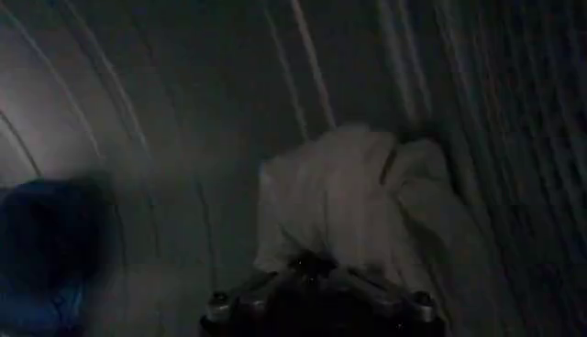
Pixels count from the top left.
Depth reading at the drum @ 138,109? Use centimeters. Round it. ~24 cm.
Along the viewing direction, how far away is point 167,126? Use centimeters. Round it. ~24 cm.
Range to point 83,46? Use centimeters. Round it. ~24 cm.
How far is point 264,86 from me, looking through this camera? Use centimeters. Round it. ~22 cm.
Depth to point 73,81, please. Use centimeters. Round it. ~25 cm.
